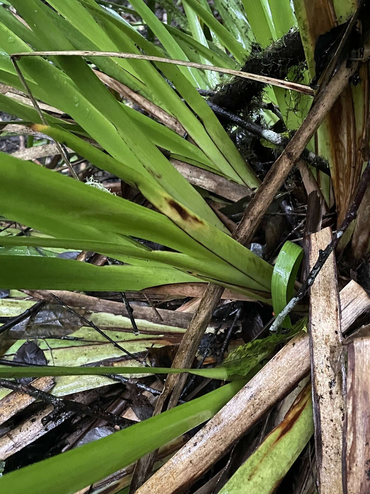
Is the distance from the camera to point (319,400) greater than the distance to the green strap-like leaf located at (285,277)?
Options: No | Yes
No
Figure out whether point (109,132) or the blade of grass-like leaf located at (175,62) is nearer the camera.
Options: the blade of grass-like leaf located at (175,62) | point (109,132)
the blade of grass-like leaf located at (175,62)
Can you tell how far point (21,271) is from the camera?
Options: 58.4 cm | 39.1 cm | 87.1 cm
39.1 cm
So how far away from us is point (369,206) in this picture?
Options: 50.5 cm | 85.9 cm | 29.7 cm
50.5 cm
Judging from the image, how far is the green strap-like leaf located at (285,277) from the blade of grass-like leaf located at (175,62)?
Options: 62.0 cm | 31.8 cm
31.8 cm
